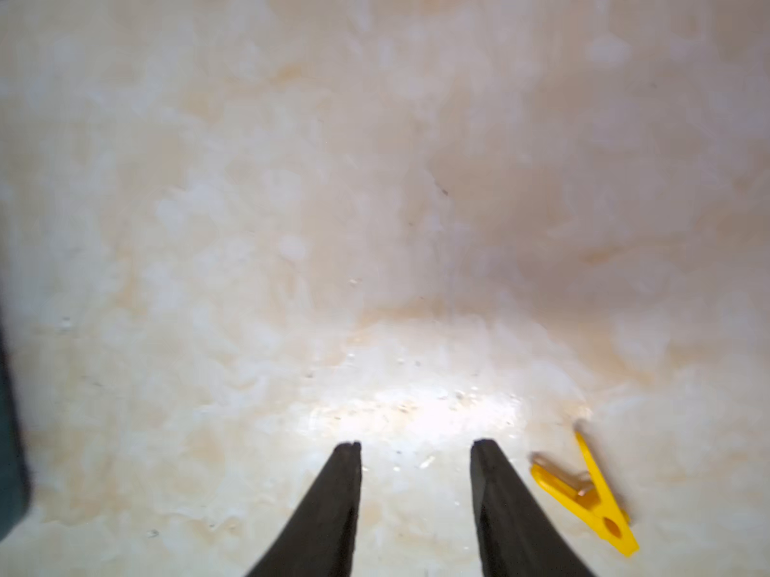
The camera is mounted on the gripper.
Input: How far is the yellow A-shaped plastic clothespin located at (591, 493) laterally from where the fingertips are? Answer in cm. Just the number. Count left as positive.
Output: -9
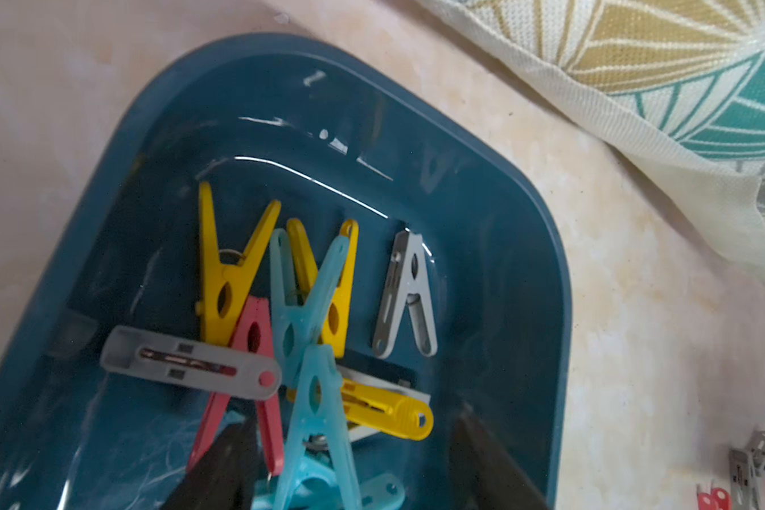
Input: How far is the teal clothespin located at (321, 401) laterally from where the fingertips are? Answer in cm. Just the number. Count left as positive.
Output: 1
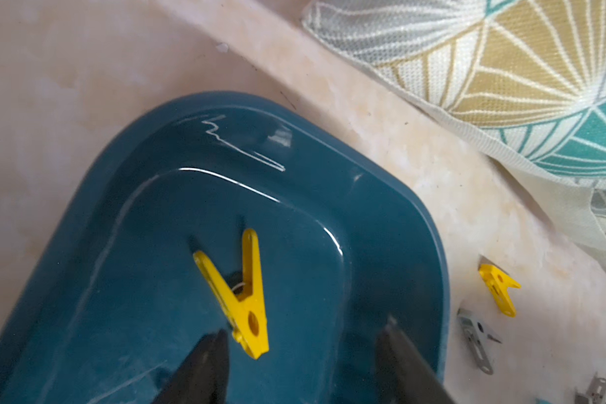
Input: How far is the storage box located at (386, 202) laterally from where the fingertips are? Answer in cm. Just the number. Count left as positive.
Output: -4
